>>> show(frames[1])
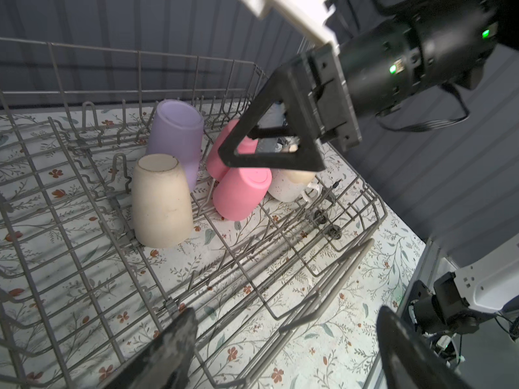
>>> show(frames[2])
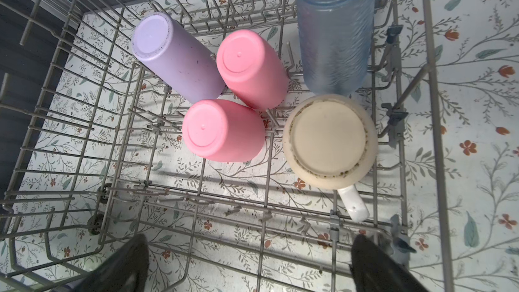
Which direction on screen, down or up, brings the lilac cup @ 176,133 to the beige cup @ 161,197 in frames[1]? down
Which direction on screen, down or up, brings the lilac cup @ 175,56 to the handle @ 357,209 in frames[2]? down
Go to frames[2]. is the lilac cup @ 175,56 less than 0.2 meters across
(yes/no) yes
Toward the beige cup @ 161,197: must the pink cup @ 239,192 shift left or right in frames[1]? left
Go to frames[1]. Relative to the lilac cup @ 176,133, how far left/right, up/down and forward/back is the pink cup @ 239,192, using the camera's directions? right: 0.071 meters, down: 0.073 meters, forward: 0.058 meters
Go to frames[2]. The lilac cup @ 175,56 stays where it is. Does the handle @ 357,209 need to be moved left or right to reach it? left
